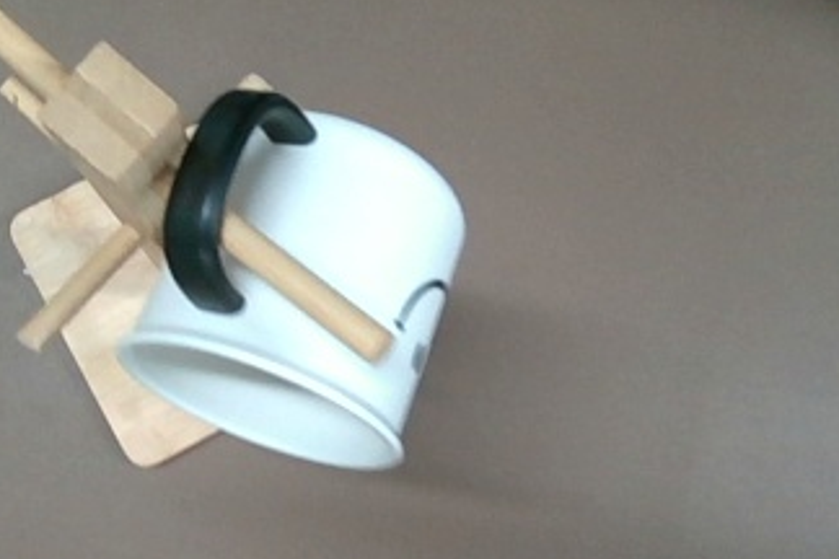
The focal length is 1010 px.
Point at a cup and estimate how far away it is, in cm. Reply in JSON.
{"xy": [353, 203], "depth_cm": 28.8}
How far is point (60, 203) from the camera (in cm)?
56.5
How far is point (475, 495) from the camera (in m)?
0.586
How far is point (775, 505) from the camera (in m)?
0.602
